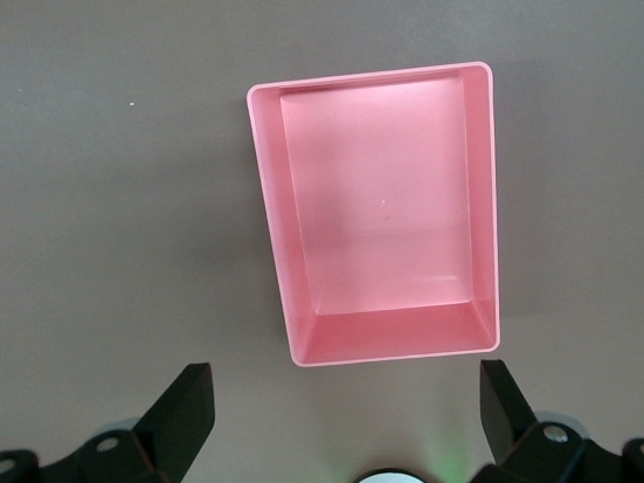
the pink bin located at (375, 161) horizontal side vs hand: Right
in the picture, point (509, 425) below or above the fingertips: Below
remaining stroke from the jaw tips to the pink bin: 403 mm
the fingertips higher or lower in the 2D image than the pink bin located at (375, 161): Lower
